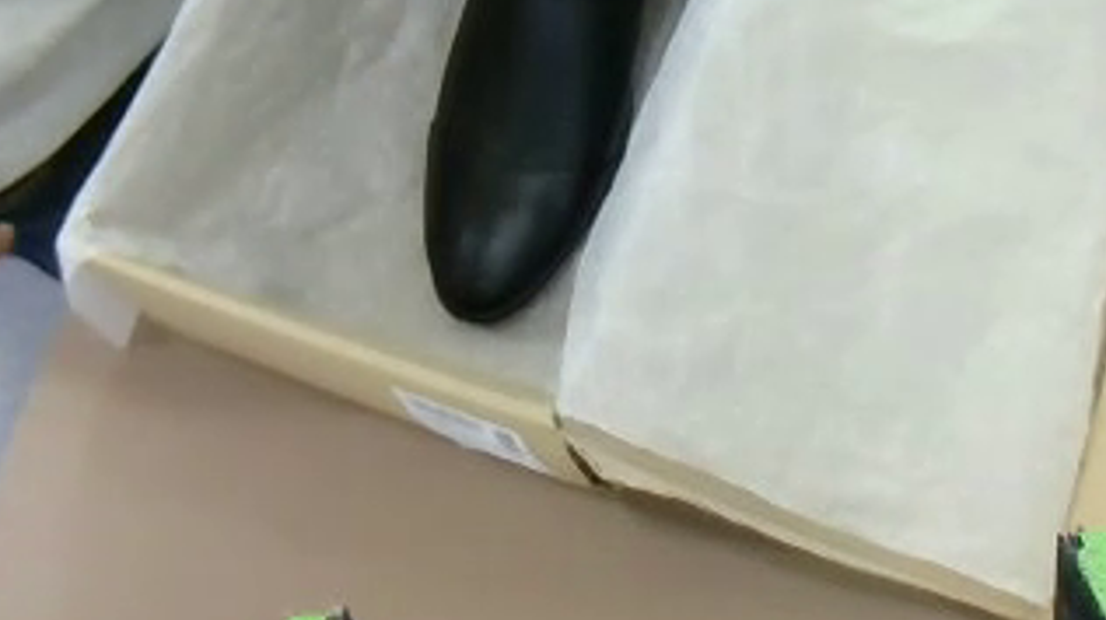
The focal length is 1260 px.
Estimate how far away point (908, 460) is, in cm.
41.7
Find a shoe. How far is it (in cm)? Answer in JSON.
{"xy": [533, 99], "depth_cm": 48.7}
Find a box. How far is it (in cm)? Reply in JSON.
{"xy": [481, 394], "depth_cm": 39.6}
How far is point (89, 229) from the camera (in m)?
0.438
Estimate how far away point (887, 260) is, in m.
0.429
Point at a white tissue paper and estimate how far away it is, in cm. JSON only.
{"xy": [838, 310], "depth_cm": 41.8}
